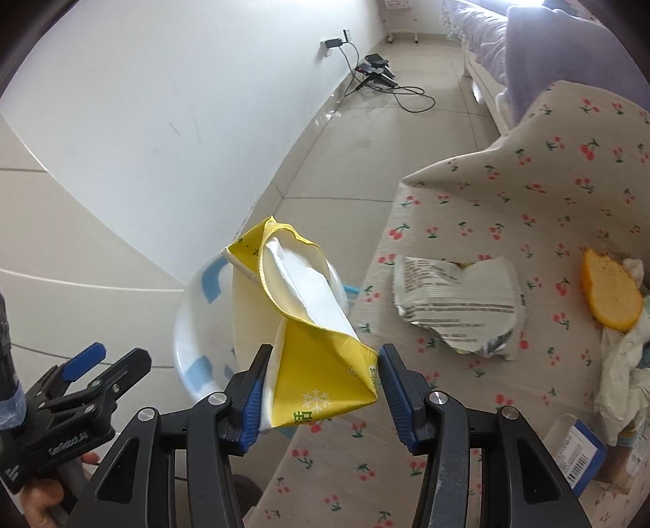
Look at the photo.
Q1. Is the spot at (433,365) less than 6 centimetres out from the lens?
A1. No

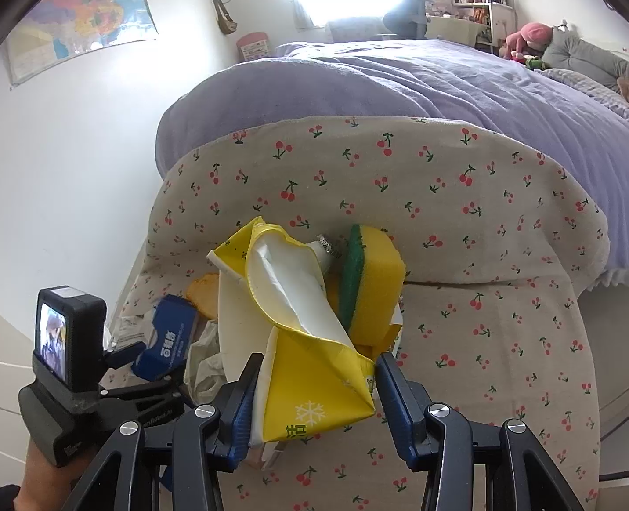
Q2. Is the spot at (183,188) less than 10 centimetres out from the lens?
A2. No

